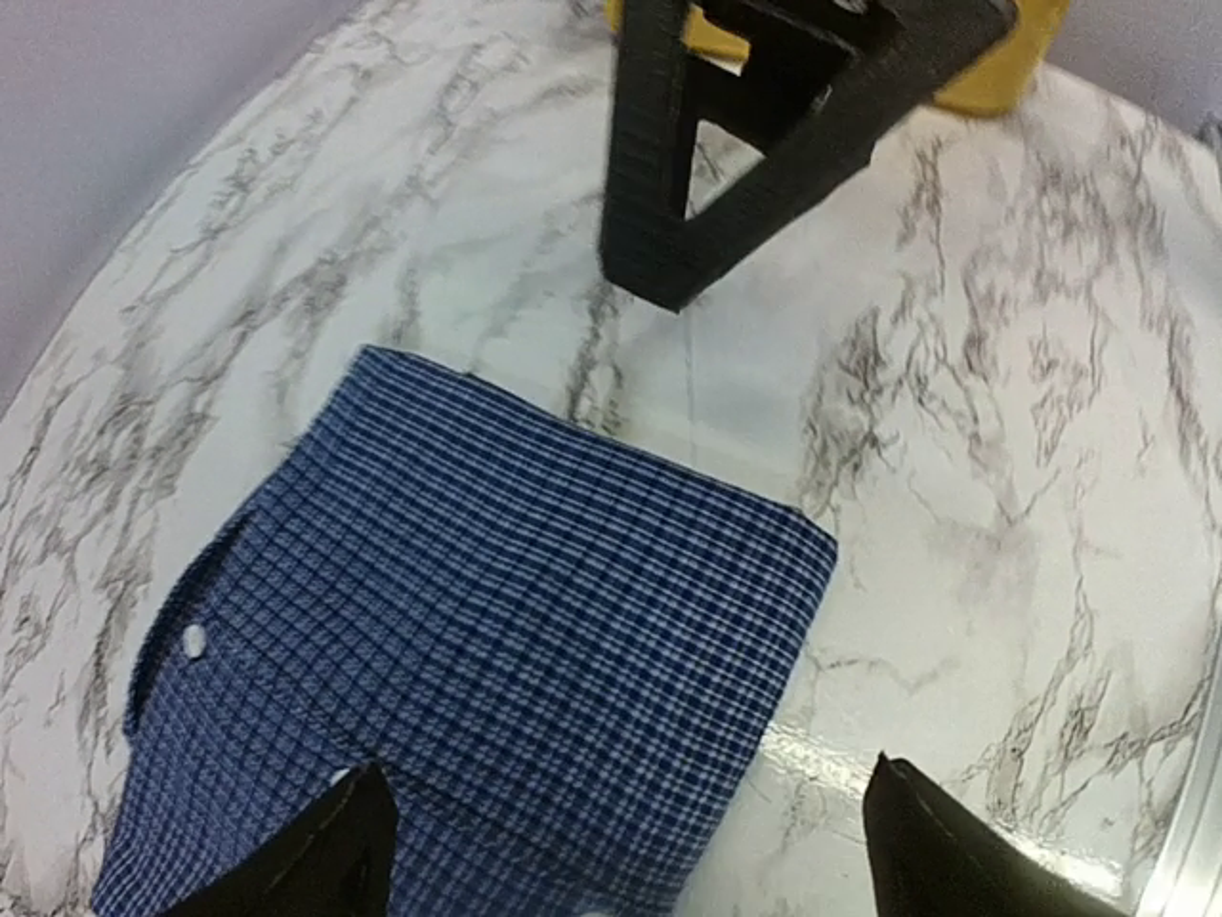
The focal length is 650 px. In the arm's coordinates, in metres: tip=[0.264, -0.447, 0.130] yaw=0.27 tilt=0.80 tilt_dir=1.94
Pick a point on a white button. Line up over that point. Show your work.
White button: pixel (193, 639)
Where the gripper would land: (664, 758)
Gap right in the image ≈ -0.173 m
Gap up in the image ≈ 0.030 m
Image right, in the arm's axes = (cos(yaw), sin(yaw)) = (cos(0.27), sin(0.27)) = (0.964, 0.267)
Image up, in the arm's axes = (-sin(yaw), cos(yaw)) = (-0.267, 0.964)
Move = gap right * image right + gap up * image up = -0.173 * (0.964, 0.267) + 0.030 * (-0.267, 0.964) = (-0.175, -0.017) m
Target = tip + move = (0.264, -0.447) + (-0.175, -0.017) = (0.089, -0.464) m
Distance to move = sqrt((-0.175)^2 + (-0.017)^2) = 0.176 m
Lined up already (within 0.02 m)? 0.176 >= 0.02, so no
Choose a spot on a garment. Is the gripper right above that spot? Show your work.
Garment: pixel (472, 597)
Where the gripper would land: (664, 758)
Gap right in the image ≈ -0.062 m
Gap up in the image ≈ 0.051 m
Image right, in the arm's axes = (cos(yaw), sin(yaw)) = (cos(0.27), sin(0.27)) = (0.964, 0.267)
Image up, in the arm's axes = (-sin(yaw), cos(yaw)) = (-0.267, 0.964)
Move = gap right * image right + gap up * image up = -0.062 * (0.964, 0.267) + 0.051 * (-0.267, 0.964) = (-0.073, 0.033) m
Target = tip + move = (0.264, -0.447) + (-0.073, 0.033) = (0.191, -0.414) m
Distance to move = sqrt((-0.073)^2 + 0.033^2) = 0.080 m
Lined up (within 0.02 m)? 0.080 >= 0.02, so no
